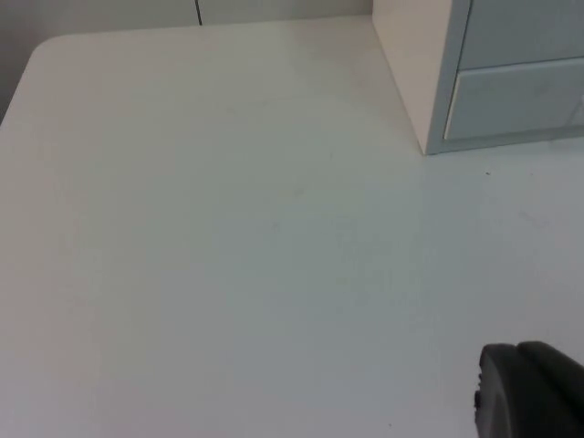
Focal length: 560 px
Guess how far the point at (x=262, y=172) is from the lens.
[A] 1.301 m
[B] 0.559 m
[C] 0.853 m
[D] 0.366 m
[B]
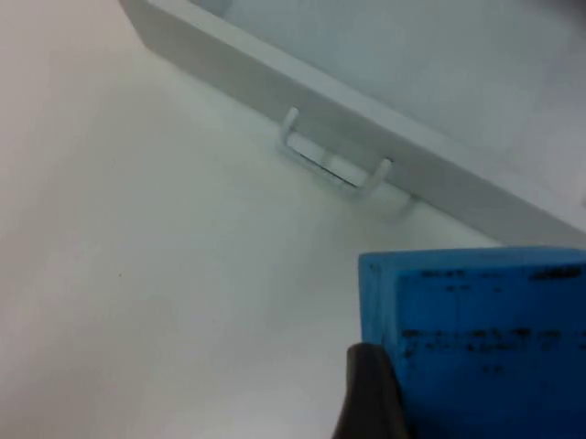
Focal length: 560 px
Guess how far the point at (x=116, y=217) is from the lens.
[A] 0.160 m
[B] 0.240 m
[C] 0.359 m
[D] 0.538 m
[C]
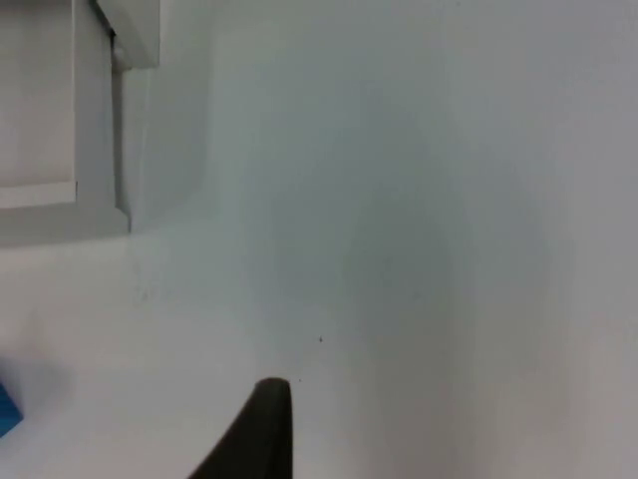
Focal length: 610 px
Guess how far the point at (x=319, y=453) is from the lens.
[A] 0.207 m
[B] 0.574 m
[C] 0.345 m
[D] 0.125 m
[C]
